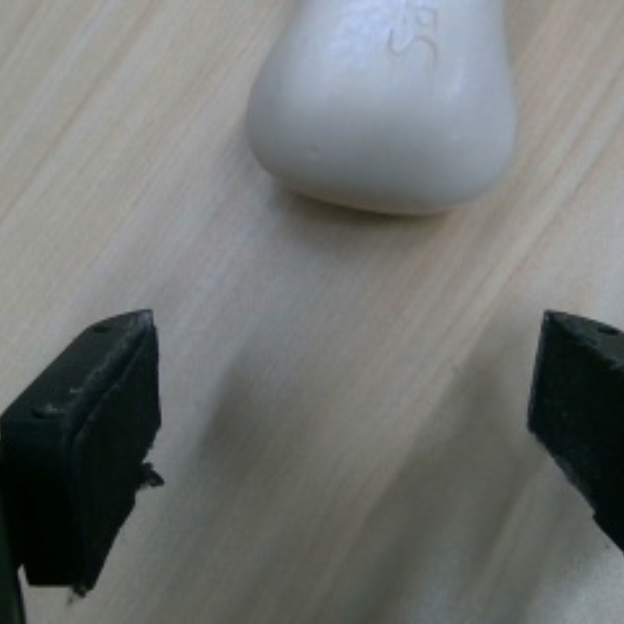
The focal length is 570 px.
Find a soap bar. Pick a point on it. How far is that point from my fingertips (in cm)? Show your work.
Where the fingertips would meet: pixel (344, 349), depth ≈ 11.4 cm
Soap bar: pixel (383, 102), depth ≈ 9.8 cm
Ahead = object depth − fingertip depth = 9.8 − 11.4 = -1.6 cm
Right of the fingertips ≈ 0.6 cm
Down from the fingertips ≈ -4.4 cm
Total distance = √(ahead² + right² + down²) = √((-1.6)² + 0.6² + (-4.4)²) = 4.7 cm
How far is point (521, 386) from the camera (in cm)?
11.5
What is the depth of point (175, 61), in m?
0.140
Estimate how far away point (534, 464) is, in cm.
11.2
